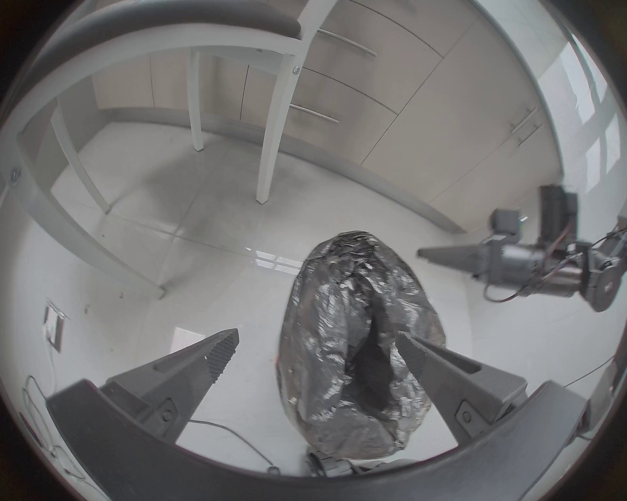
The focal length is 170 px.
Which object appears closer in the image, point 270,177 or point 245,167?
point 270,177

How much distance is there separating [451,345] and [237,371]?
31.77 inches

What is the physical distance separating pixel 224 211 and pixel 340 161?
471 mm

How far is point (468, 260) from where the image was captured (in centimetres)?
12.8

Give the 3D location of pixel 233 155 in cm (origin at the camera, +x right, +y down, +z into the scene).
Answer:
(-28.6, -34.0, 52.3)

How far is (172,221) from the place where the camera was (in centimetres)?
36.3

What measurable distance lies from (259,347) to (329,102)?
0.665m

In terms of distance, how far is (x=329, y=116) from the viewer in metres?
0.428

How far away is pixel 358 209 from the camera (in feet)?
2.060

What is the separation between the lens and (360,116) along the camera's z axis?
41.5 cm

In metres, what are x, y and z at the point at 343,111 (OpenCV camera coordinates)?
(0.090, -0.409, 0.407)

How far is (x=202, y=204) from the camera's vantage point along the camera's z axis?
1.357ft

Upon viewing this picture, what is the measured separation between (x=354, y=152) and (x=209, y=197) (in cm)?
49.3

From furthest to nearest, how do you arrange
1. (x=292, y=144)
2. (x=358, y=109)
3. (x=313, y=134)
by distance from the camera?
1. (x=292, y=144)
2. (x=313, y=134)
3. (x=358, y=109)

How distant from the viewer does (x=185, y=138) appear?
47.6 cm

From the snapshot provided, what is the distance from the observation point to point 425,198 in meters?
0.644

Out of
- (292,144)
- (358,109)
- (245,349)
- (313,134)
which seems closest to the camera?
(245,349)

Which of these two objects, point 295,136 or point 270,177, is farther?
point 295,136

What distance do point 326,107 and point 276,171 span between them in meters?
0.271

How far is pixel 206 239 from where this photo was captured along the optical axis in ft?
1.260

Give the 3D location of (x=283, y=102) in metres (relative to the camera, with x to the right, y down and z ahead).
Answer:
(-0.051, -0.256, 0.234)

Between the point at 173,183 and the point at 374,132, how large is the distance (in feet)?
2.106

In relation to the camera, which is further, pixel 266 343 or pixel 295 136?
pixel 295 136
